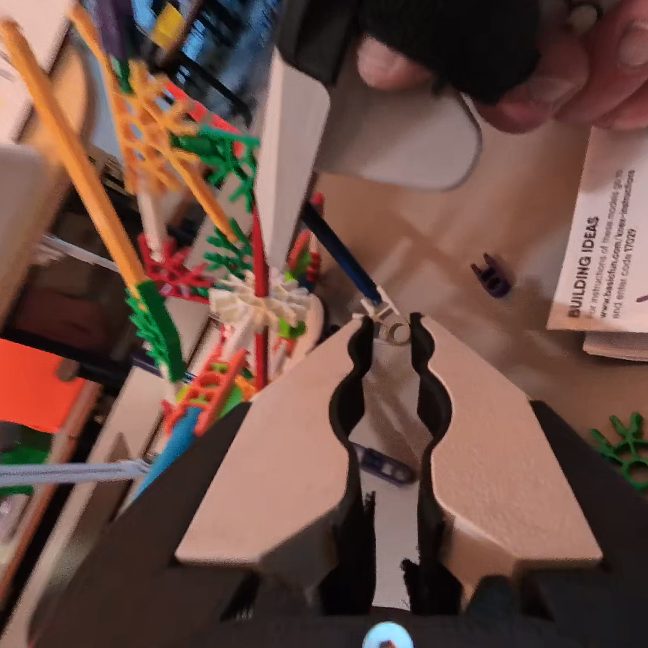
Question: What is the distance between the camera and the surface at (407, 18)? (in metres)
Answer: ~0.094 metres

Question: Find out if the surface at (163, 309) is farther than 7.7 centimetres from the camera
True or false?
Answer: true

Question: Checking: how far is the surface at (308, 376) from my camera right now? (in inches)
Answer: ~4.1 inches

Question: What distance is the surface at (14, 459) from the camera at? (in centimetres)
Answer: ~167.7 centimetres

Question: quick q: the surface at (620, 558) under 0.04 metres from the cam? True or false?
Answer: false

